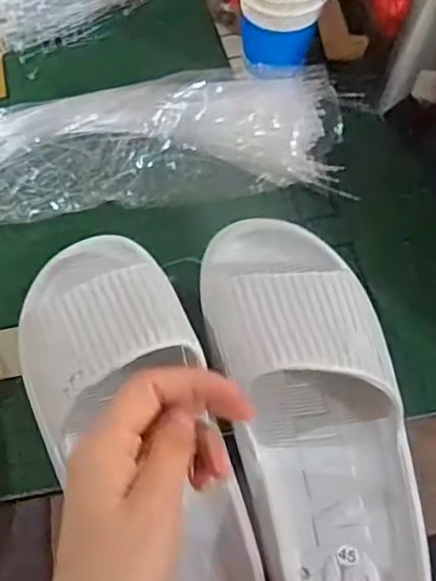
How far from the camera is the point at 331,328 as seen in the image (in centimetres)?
40.2

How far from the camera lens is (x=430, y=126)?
53.6 centimetres

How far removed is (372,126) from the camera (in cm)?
55.2

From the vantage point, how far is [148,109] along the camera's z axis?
1.735ft

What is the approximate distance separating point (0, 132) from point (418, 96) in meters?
0.338

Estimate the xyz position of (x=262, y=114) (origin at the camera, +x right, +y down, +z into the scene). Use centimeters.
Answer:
(3.2, -13.3, 51.4)

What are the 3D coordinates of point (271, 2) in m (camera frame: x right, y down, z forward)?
(0.039, -0.225, 0.531)

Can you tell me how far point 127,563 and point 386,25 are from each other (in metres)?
0.475

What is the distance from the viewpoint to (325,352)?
39.1cm

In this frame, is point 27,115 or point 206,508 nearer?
point 206,508

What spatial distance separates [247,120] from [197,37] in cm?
14.9

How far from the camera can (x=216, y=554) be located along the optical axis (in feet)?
1.225

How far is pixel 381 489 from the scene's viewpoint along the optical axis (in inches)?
15.81

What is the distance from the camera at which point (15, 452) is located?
41.7 cm

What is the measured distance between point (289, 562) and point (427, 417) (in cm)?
14.3

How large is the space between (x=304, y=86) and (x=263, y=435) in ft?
0.891

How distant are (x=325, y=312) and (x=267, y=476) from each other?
0.352ft

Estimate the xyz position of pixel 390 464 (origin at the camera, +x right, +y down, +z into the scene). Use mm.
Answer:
(104, 109, 406)

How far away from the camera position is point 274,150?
513 mm
